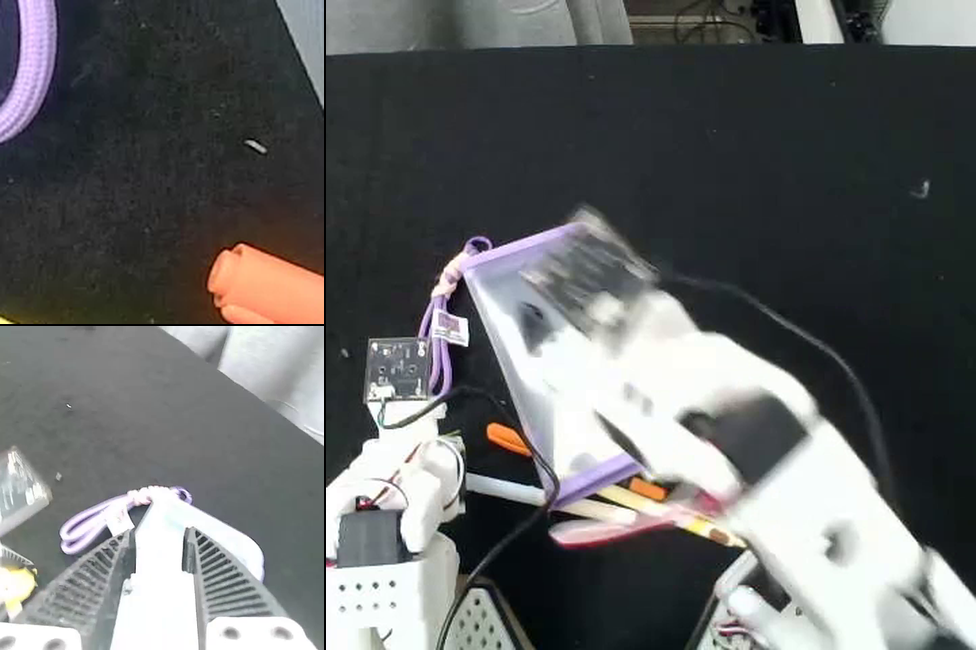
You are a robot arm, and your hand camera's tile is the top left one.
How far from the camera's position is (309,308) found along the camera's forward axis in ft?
0.429

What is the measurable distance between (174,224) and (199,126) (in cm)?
1.9

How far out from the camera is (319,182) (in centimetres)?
14.3

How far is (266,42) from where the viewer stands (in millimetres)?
145

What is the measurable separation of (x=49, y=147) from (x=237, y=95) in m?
0.036

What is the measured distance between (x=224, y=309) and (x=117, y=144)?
0.035 metres

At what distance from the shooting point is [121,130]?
13.9 centimetres

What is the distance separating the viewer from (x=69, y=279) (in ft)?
0.441

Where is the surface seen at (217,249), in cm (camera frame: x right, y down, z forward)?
(1.0, 1.6, 13.9)

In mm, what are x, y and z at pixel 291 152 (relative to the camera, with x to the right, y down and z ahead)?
(23, -2, 143)

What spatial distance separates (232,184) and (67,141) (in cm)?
3.1

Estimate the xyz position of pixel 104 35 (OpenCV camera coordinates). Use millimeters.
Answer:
(-11, -23, 141)

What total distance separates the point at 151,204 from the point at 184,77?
0.024 metres

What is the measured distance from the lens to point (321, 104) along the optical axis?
145mm

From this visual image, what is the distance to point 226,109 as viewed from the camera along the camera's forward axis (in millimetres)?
142

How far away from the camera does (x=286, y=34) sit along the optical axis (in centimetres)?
14.6

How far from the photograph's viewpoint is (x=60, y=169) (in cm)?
13.7

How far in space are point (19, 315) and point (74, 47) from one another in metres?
0.050
